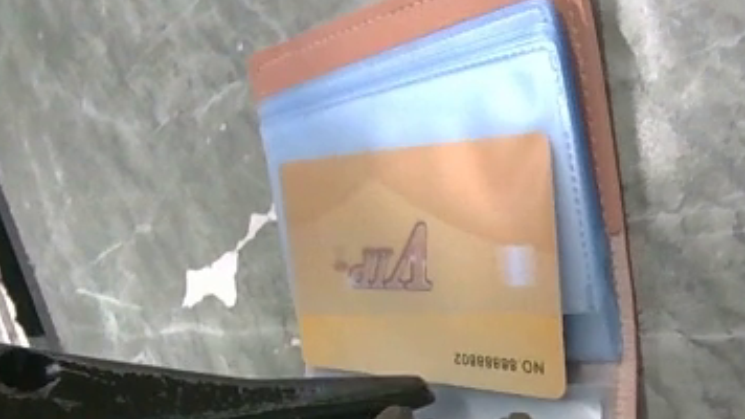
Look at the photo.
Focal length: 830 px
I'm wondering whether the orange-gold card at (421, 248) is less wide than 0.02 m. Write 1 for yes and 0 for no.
0
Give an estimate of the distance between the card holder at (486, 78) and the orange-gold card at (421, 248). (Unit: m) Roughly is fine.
0.04 m
